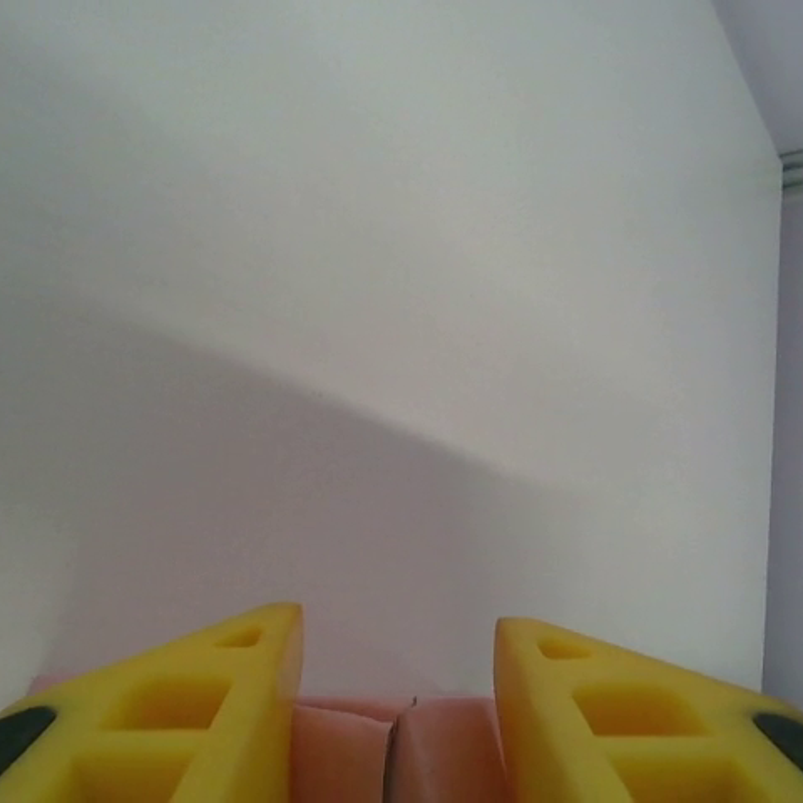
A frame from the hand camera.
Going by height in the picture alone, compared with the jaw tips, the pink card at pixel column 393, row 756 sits lower.
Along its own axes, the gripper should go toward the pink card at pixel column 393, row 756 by 0.3cm to the left and 0.1cm down.
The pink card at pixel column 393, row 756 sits 7.9cm from the camera.
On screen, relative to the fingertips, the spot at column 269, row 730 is lower.
